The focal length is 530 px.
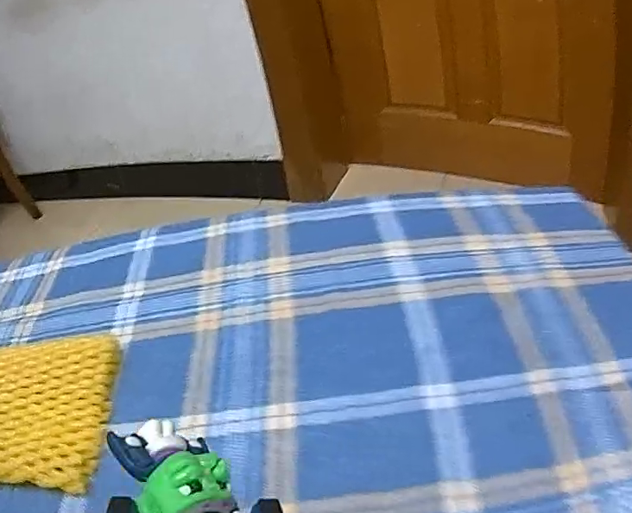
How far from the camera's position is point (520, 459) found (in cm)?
18.0

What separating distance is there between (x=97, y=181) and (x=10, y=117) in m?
0.411

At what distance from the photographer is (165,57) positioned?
4.434ft

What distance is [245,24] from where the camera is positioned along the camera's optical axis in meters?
1.230

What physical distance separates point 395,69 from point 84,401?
1387 mm

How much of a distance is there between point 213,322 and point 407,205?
0.489ft

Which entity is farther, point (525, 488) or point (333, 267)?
point (333, 267)

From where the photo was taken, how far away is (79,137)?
1610 mm

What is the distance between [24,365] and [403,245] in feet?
0.692

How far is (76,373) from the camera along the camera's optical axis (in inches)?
8.60

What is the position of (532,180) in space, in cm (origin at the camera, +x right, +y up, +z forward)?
(62.1, 24.0, 142.4)

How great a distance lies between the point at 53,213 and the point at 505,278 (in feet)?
5.886

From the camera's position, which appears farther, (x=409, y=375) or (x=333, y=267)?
(x=333, y=267)

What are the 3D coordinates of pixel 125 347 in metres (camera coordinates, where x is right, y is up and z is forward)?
(-0.096, -0.045, 0.253)

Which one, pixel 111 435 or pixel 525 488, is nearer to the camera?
pixel 111 435

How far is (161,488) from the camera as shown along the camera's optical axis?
107mm

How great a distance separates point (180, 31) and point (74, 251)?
1.138 metres

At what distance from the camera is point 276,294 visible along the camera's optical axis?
274mm

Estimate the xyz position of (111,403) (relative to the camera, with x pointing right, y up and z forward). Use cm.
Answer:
(-9.2, -6.6, 22.1)

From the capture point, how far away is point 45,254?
341mm

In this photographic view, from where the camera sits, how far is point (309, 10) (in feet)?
4.288

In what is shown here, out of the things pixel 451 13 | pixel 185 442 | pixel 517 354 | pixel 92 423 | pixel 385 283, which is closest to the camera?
pixel 185 442

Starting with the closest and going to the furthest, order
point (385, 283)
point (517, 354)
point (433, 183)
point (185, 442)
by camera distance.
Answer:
point (185, 442), point (517, 354), point (385, 283), point (433, 183)
